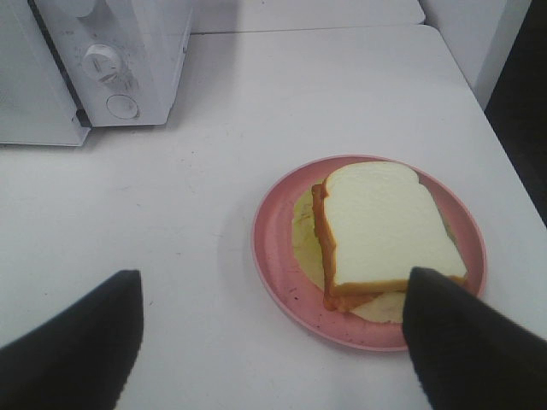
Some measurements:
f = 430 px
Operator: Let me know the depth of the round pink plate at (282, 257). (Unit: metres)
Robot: Estimated at 0.404 m.
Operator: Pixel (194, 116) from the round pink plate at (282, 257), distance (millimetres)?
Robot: Roughly 253 mm.
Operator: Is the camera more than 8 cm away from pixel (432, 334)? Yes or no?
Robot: Yes
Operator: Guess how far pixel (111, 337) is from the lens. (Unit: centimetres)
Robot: It's roughly 9.7 cm from the lens.
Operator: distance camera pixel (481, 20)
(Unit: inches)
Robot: Roughly 22.1 in from the viewpoint.
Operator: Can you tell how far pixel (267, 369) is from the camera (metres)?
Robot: 0.344 m or so.
